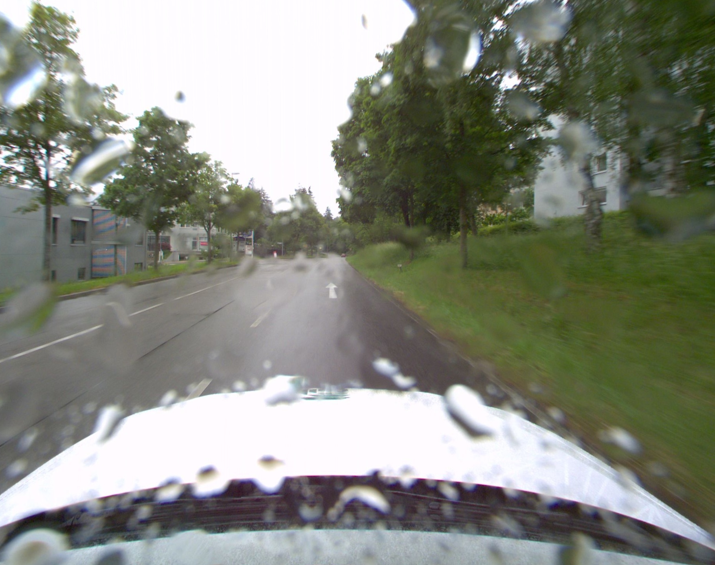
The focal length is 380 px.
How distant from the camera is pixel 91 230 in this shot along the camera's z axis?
92.3 ft

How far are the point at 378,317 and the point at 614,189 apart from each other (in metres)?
10.2

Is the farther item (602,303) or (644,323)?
(602,303)

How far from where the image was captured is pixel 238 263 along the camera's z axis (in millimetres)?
33982

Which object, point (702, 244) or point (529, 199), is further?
point (529, 199)

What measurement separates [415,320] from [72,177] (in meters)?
13.3

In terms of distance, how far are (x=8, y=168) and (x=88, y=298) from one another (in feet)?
17.0

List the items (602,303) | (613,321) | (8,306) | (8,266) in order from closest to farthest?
(613,321)
(602,303)
(8,306)
(8,266)

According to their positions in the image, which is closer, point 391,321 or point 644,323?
point 644,323

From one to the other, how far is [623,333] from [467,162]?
8.24m

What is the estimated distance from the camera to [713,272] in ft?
21.8

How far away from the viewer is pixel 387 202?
74.5 ft

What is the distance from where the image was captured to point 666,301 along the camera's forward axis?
6810mm

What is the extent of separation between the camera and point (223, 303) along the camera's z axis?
990cm

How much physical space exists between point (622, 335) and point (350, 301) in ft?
19.9

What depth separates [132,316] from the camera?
789 cm

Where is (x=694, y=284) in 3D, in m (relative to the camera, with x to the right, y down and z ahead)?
(4.95, -0.02, 6.39)

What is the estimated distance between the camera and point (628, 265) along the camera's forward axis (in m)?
7.74

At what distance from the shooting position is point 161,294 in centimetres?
1182

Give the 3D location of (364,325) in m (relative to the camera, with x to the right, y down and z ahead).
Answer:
(0.07, 0.78, 7.52)

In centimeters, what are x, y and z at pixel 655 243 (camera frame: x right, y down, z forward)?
(498, -70, 711)

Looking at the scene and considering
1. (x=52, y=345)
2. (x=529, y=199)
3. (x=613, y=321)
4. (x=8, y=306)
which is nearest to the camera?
(x=52, y=345)

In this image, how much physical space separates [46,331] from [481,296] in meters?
10.2
